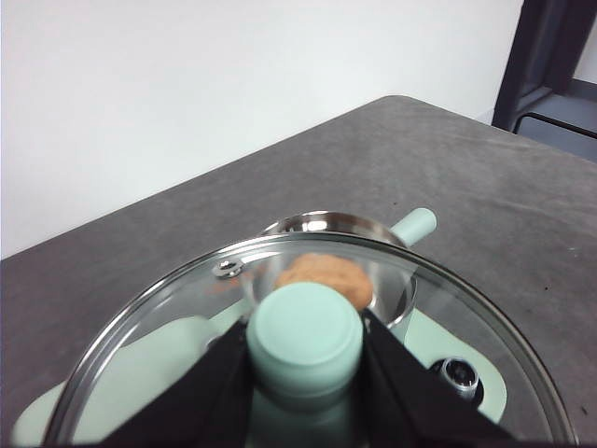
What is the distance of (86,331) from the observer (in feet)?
1.600

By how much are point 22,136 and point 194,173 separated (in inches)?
10.45

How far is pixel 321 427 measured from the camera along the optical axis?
0.104 m

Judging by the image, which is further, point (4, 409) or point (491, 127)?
point (491, 127)

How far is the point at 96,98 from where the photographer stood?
573mm

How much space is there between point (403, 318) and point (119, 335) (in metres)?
0.112

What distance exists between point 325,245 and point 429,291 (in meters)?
0.049

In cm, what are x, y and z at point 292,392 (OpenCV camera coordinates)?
(-0.3, 3.9, 9.9)

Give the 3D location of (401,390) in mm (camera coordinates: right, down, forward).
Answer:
(18, 31, 79)

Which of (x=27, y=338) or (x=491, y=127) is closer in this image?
(x=27, y=338)

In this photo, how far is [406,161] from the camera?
2.595 ft

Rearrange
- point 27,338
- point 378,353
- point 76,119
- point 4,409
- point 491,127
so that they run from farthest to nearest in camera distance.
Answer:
point 491,127 → point 76,119 → point 27,338 → point 4,409 → point 378,353

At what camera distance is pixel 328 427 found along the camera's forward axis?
0.104m

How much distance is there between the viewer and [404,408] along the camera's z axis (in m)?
0.075

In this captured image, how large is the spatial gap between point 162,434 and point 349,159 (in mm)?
751

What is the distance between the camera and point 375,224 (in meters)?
0.414

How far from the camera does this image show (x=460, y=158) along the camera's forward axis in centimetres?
79.7

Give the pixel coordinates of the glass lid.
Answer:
(169, 318)
